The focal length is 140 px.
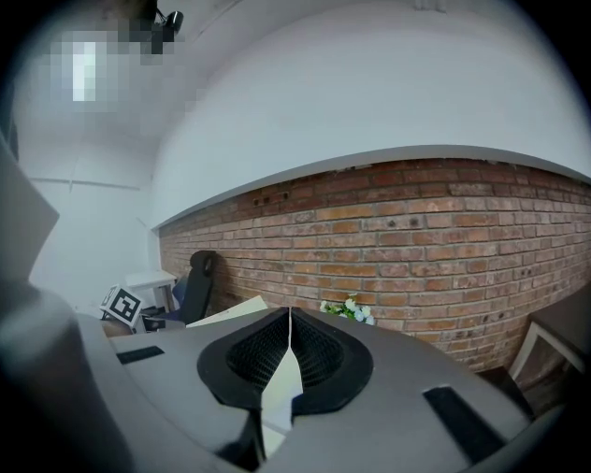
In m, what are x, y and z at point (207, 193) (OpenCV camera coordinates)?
(-0.542, -0.263, 0.767)

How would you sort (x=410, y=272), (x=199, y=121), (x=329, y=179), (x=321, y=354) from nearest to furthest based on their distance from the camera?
(x=321, y=354) < (x=410, y=272) < (x=329, y=179) < (x=199, y=121)

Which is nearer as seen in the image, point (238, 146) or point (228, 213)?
point (238, 146)

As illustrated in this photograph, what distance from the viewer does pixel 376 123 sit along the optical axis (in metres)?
0.355

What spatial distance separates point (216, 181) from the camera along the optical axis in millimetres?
718

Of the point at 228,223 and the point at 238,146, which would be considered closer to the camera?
the point at 238,146

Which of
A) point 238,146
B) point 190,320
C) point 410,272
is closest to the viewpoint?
point 410,272

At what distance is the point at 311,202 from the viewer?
0.616 m

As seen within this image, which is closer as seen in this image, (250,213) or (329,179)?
(329,179)

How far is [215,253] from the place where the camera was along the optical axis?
34.36 inches

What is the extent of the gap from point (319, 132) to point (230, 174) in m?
0.477

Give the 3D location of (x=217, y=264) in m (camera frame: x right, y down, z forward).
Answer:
(-0.571, 0.201, 0.946)

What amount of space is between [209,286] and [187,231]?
0.845 m

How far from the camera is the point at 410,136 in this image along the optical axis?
0.312 metres

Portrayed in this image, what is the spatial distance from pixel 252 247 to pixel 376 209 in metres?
0.648

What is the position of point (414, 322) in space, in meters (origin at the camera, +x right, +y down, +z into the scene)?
(0.477, 0.345, 0.411)

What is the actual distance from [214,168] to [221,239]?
0.470m

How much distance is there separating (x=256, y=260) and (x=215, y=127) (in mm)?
949

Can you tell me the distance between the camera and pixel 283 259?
2.246 ft

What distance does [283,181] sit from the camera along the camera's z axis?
680 mm

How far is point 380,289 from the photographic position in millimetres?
486

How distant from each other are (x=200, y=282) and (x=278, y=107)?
1072 millimetres

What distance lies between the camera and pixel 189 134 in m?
0.986
